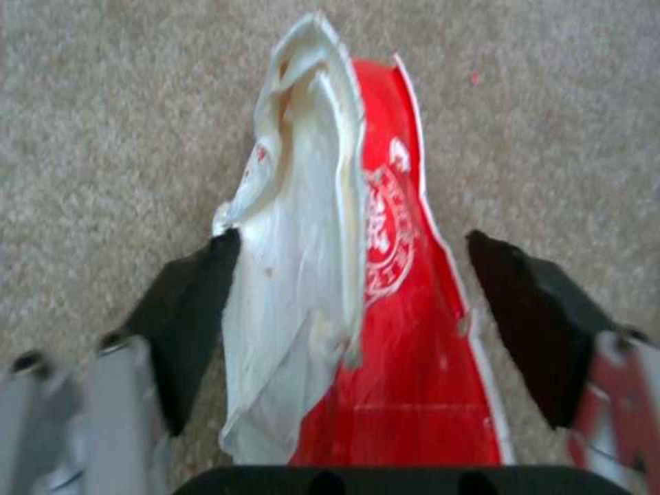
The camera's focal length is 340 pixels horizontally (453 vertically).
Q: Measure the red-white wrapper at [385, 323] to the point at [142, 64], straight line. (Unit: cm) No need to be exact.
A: 14 cm
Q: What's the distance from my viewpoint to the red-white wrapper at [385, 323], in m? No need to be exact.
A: 0.11 m
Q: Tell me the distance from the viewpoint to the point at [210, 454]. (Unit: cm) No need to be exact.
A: 11 cm
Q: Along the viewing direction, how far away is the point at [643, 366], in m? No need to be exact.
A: 0.07 m
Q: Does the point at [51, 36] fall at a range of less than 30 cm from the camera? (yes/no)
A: yes
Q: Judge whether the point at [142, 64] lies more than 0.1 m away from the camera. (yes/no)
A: yes
